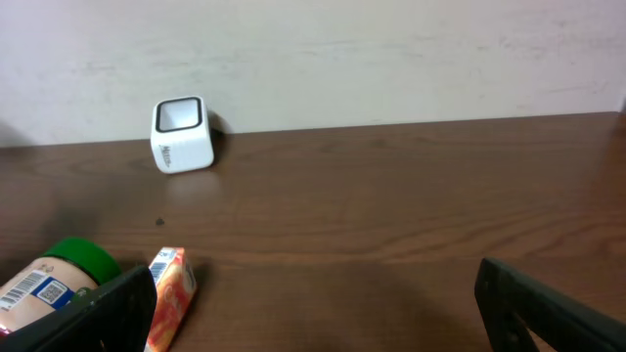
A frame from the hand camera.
Query: Depth estimate for point (x=42, y=84), please. Round it. Spell it out.
Result: fifty-seven centimetres
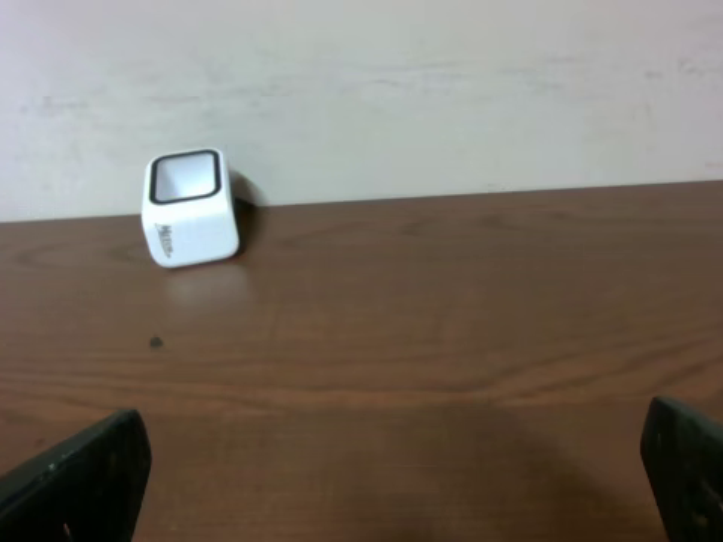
Query: Depth estimate for point (x=713, y=113), please. Round it. Spell it out.
Result: fifty-one centimetres
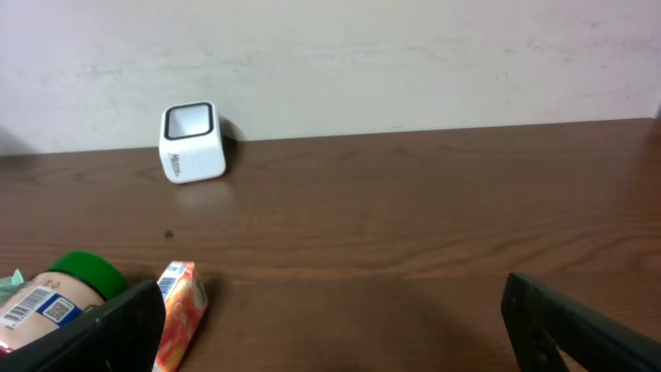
Query: Depth estimate for point (x=543, y=194), please. Round it. Spell it out.
Result: forty centimetres
